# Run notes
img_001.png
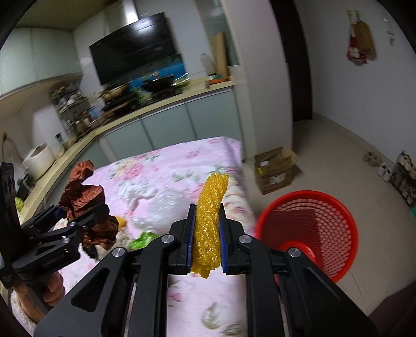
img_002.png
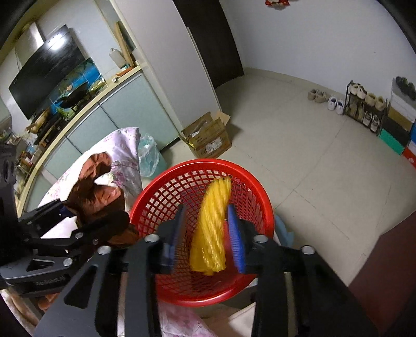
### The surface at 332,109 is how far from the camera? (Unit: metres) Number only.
1.02

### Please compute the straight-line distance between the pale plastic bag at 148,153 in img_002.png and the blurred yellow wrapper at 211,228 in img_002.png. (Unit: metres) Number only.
1.02

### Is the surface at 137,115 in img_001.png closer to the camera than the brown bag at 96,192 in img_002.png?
no

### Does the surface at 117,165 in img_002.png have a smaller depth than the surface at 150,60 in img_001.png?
yes

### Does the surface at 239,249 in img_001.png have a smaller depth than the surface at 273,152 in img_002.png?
yes

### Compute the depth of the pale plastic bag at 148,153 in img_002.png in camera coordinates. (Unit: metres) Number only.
1.05

